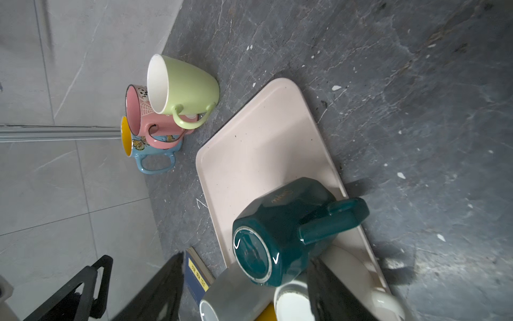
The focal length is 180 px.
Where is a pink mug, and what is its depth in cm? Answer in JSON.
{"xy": [148, 124], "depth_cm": 31.7}
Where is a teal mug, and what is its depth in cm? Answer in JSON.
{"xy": [138, 148], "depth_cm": 37.9}
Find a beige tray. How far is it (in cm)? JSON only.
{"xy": [268, 148], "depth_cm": 27.1}
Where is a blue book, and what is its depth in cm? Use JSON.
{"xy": [198, 278], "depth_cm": 44.8}
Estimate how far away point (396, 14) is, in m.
0.160
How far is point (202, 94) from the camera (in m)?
0.302
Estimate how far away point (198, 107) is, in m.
0.308
